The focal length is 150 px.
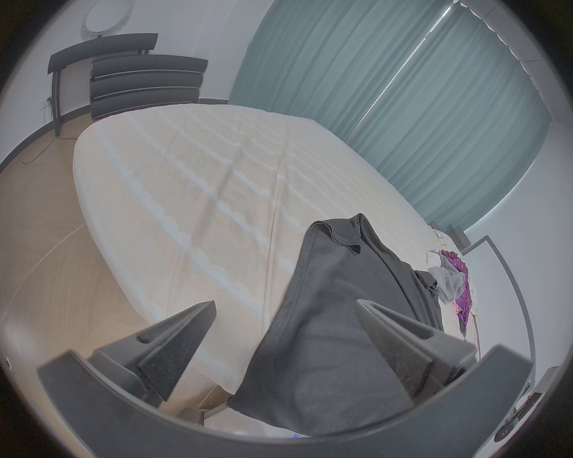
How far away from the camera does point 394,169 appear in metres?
1.266

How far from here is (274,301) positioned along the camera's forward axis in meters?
0.165

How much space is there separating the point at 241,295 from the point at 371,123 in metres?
1.674

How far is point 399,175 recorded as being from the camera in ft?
4.175

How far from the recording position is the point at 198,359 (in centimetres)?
10.5

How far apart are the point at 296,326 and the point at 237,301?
0.069 m

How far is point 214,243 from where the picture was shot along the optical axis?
0.557 ft

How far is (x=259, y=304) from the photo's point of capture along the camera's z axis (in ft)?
0.511

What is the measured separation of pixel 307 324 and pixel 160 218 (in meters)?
0.213

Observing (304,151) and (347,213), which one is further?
(304,151)

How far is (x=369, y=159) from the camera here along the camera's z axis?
52.93 inches

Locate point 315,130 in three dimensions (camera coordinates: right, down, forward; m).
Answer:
(0.182, -0.609, 0.854)

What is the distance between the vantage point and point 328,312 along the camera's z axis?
0.589 feet

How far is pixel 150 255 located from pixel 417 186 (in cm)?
187.5

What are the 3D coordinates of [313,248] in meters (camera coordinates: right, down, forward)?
(0.041, 0.031, 0.233)

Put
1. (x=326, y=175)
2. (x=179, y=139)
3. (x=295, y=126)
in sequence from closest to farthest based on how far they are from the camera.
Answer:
1. (x=179, y=139)
2. (x=326, y=175)
3. (x=295, y=126)

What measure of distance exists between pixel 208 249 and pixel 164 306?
0.249ft

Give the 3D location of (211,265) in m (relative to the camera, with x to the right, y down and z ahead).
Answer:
(-0.081, 0.039, 0.155)

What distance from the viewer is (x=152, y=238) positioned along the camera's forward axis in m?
0.136

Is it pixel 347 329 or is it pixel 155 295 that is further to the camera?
pixel 347 329

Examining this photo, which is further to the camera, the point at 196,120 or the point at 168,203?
the point at 196,120

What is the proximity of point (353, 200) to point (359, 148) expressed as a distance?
1.256 meters

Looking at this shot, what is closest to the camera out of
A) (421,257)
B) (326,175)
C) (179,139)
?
(179,139)
